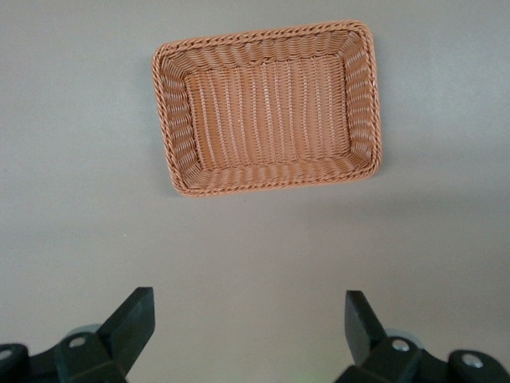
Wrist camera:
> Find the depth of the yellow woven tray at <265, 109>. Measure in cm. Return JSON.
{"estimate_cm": 56.9}
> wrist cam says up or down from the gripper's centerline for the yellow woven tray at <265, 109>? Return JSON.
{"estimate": "up"}
